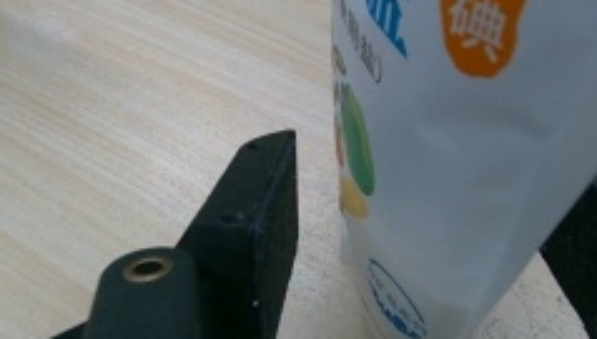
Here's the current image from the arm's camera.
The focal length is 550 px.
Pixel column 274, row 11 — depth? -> roughly 233 mm
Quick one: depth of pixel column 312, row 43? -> roughly 218 mm
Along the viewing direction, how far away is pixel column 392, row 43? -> roughly 63 mm
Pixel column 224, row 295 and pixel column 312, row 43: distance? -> roughly 158 mm
